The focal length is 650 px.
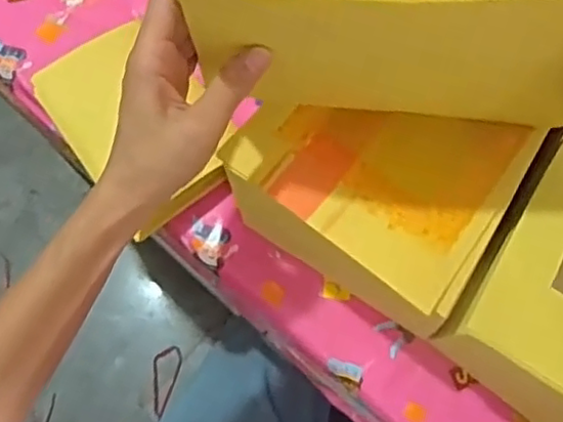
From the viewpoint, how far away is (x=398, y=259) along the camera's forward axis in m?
0.40

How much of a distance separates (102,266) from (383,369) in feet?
0.74

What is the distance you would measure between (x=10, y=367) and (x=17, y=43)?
324mm

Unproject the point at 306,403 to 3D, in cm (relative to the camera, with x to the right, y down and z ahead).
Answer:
(2.4, 18.6, 68.8)

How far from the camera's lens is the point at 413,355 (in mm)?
494

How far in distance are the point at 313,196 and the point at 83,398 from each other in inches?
36.29

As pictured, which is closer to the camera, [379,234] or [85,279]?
[85,279]

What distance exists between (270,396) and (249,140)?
32.6cm

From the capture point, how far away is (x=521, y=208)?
431 mm

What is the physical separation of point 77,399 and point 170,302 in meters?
0.23

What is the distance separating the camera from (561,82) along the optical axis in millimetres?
361

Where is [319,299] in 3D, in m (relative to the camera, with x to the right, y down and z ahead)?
(0.028, 0.064, 0.507)

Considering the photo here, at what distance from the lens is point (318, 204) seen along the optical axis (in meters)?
0.41

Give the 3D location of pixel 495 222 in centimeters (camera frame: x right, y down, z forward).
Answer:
(13.3, 0.5, 41.8)

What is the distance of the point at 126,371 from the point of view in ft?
3.96

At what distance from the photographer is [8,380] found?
352 millimetres

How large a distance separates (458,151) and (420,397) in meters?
0.18

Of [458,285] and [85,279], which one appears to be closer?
[85,279]

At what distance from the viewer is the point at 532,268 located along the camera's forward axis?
415mm

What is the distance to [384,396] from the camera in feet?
1.60
